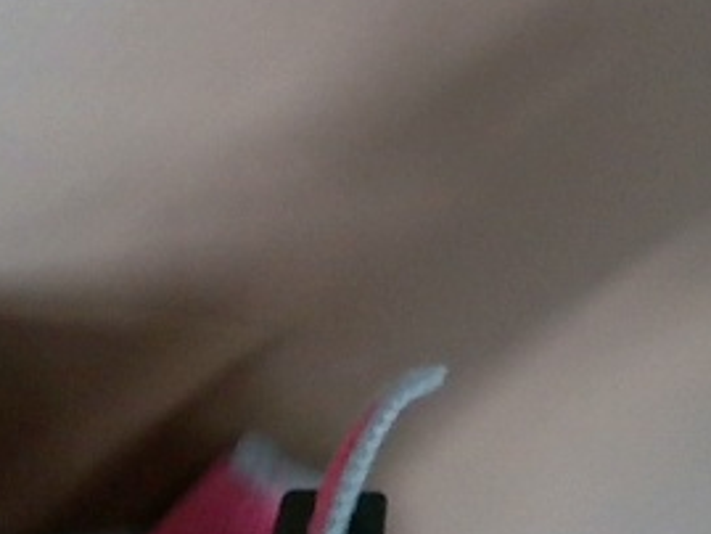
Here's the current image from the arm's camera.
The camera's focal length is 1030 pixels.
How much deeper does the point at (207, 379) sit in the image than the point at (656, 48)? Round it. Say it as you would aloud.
Three centimetres.
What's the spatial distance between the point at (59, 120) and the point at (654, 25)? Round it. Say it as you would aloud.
Eleven centimetres.
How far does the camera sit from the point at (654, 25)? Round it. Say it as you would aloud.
Nineteen centimetres.
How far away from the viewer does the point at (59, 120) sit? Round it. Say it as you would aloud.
Nineteen centimetres.
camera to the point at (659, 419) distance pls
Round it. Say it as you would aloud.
Twenty-three centimetres.
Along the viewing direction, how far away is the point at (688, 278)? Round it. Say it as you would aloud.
Twenty-one centimetres.
